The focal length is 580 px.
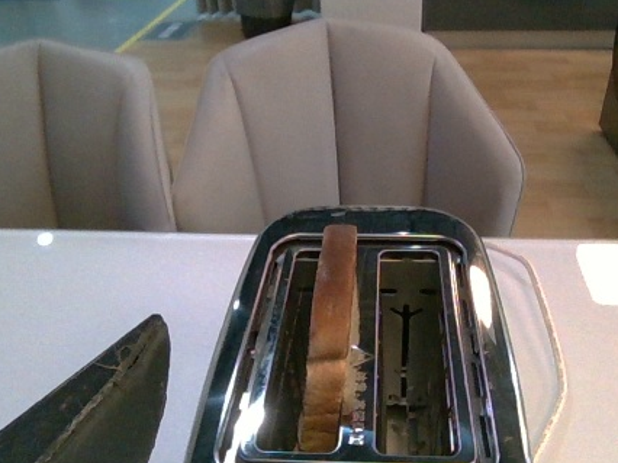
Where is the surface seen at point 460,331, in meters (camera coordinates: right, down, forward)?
(0.083, 0.054, 0.310)

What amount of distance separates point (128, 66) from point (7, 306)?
364 mm

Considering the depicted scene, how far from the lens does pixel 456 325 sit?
1.031ft

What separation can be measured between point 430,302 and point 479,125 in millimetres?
515

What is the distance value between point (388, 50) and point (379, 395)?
678 mm

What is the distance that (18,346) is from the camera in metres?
0.613

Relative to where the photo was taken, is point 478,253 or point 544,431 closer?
point 478,253

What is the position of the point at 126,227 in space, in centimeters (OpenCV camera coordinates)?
(-25.6, -0.7, 84.1)

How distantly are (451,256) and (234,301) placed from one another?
0.138 metres

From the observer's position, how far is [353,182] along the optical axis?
3.009 ft

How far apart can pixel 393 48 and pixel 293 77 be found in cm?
15.7

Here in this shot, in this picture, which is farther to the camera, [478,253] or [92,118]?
[92,118]

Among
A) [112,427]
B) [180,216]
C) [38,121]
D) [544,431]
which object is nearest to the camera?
[112,427]

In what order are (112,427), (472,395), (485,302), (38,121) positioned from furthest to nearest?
(38,121)
(485,302)
(472,395)
(112,427)

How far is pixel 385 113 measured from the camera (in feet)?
2.868

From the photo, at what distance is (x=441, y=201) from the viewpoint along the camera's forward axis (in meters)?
0.895

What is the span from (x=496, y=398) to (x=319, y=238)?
0.528 ft

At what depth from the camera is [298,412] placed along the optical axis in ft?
0.998

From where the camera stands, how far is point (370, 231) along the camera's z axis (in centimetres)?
38.5

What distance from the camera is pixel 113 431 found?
0.084 metres

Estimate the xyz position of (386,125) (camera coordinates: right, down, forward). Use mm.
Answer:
(120, -163, 879)

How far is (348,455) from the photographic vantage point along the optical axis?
9.86 inches

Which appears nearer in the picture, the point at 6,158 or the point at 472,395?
the point at 472,395
